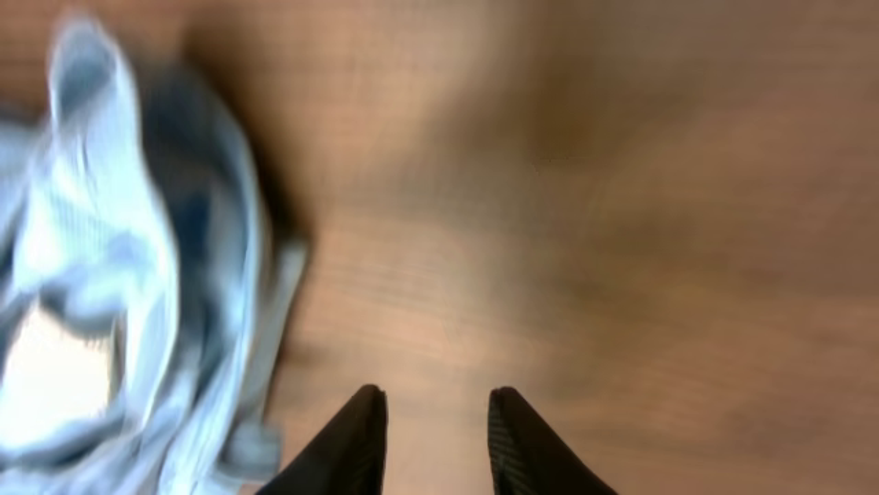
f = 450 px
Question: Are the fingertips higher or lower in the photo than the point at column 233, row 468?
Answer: higher

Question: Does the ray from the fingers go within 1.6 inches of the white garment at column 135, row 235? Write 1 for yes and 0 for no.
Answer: 0

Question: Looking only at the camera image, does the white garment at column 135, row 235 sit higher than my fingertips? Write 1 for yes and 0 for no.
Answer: 1

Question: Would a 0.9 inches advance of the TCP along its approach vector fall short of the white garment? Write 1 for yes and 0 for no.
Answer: 1

